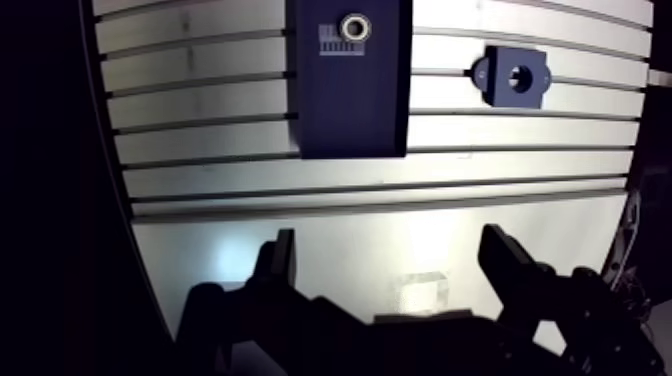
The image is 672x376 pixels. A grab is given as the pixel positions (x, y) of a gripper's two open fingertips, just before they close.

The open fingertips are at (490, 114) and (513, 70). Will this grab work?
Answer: Yes

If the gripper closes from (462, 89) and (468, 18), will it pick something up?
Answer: No

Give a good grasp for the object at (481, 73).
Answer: [[503, 109], [509, 40]]

